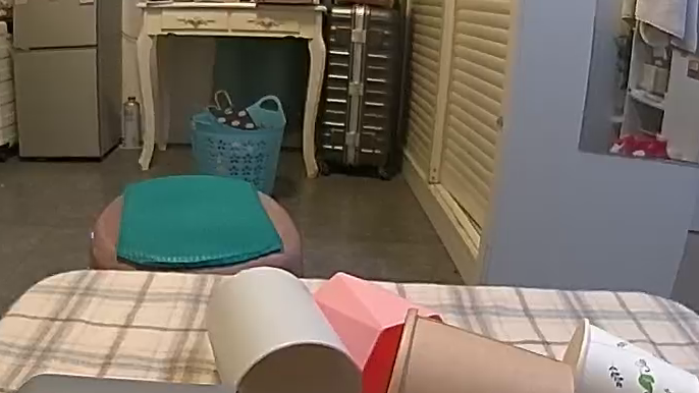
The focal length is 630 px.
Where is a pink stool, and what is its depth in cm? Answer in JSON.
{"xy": [104, 237], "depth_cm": 71.7}
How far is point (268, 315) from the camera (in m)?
0.330
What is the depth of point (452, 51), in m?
1.950
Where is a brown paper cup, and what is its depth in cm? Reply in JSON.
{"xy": [461, 389], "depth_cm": 26.6}
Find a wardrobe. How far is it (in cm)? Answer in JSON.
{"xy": [499, 164], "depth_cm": 141.1}
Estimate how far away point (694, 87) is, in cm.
127.2
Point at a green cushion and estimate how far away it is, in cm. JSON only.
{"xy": [177, 219], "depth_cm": 76.6}
